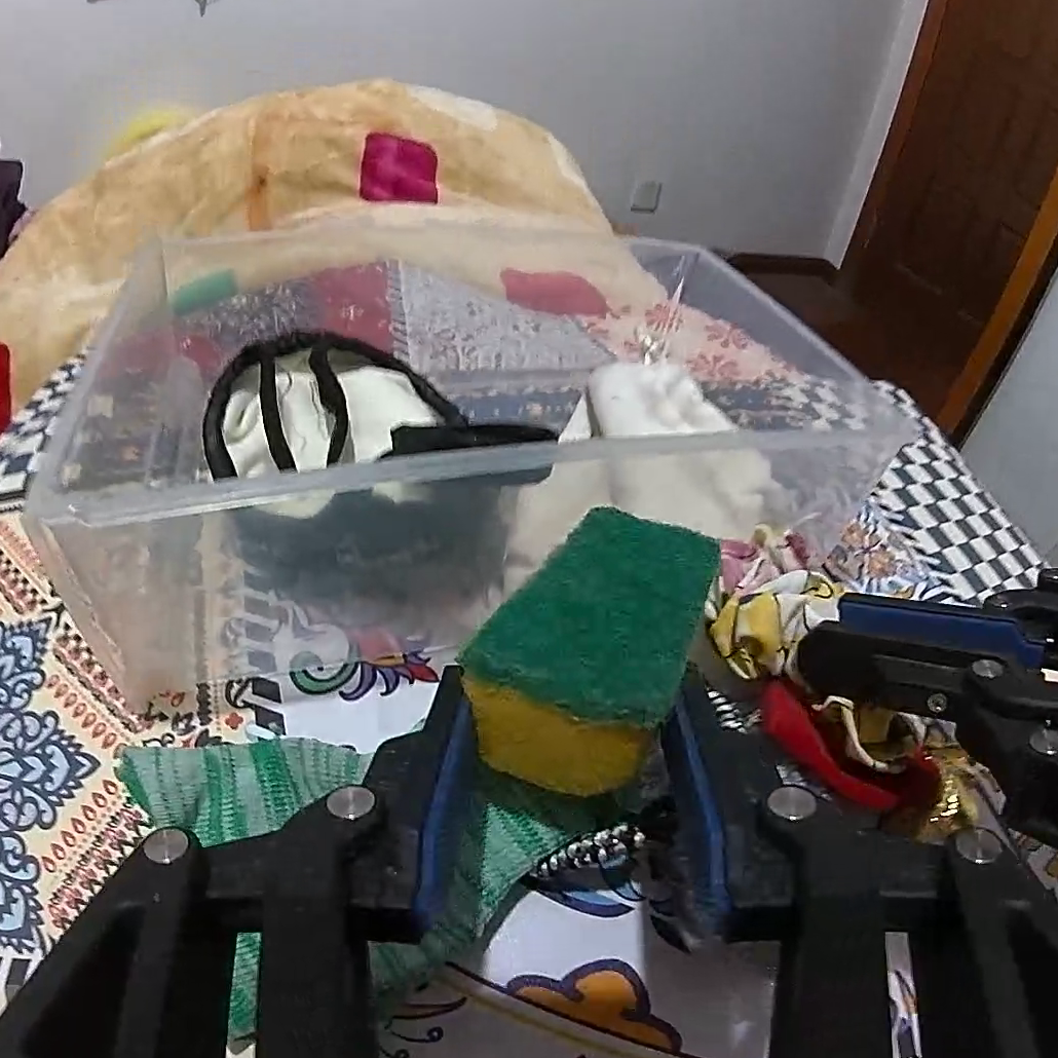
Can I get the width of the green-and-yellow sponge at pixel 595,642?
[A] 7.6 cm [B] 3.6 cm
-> [B] 3.6 cm
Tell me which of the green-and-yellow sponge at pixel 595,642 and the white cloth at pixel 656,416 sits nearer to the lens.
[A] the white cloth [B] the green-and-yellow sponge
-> [B] the green-and-yellow sponge
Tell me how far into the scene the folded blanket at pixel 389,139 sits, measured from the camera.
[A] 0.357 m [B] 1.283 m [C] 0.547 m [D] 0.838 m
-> [C] 0.547 m
